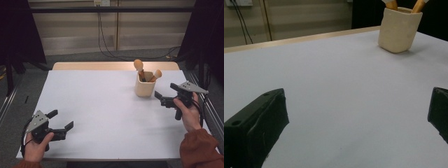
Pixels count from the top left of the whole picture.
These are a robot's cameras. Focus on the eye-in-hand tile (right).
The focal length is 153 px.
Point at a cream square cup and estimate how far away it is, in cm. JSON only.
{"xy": [398, 29], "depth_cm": 39.5}
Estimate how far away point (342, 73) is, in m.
0.329
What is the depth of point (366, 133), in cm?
20.8
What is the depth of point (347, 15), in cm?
180.6
